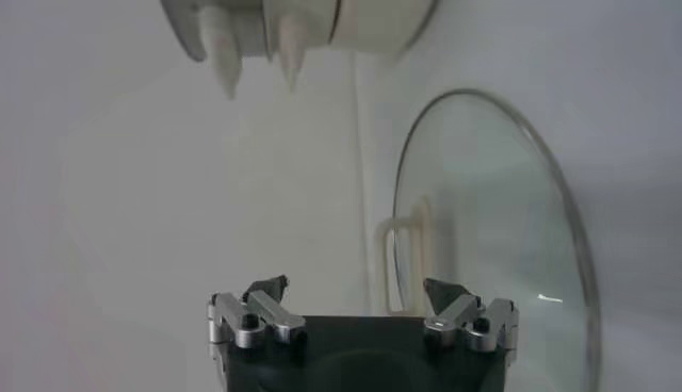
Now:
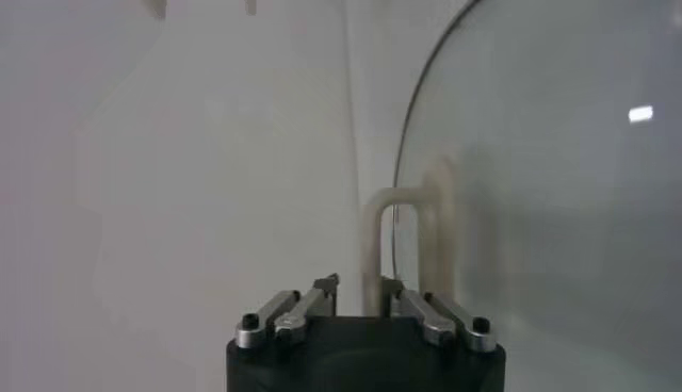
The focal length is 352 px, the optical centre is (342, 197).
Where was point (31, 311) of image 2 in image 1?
[92, 306]
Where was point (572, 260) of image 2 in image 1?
[501, 265]
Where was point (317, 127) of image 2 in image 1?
[327, 152]
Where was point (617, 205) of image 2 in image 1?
[520, 233]
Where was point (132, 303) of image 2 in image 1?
[174, 299]
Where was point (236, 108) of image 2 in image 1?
[260, 137]
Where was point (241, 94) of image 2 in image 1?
[264, 125]
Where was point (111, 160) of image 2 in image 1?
[157, 181]
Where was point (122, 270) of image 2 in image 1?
[165, 272]
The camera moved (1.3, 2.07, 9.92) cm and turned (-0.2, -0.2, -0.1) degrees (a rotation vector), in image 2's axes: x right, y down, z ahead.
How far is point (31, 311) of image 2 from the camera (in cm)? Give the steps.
Match in image 1: (92, 306)
Lens distortion: small
Without the rotation = (92, 306) rotated by (0.2, 0.2, 0.1) degrees = (94, 304)
Disparity in x = 94 − 31 = 63 px
Pixels from centre = 94 − 342 = -248 px
Depth = (focal length × move right − pixels from centre × move ahead) / disparity = (352 × 1.3 − (-248) × 9.92) / 63 = (457.6 − (-2460.16)) / 63 = 2917.76 / 63 = 46.3 cm
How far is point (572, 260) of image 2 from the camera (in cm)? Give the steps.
Match in image 1: (501, 265)
Lens distortion: small
Without the rotation = (501, 265) rotated by (0.2, 0.2, 0.1) degrees = (502, 264)
Disparity in x = 502 − 572 = -70 px
Pixels from centre = 502 − 342 = 160 px
Depth = (focal length × move right − pixels from centre × move ahead) / disparity = (352 × 1.3 − 160 × 9.92) / (-70) = (457.6 − 1587.2) / (-70) = -1129.6 / (-70) = 16.1 cm
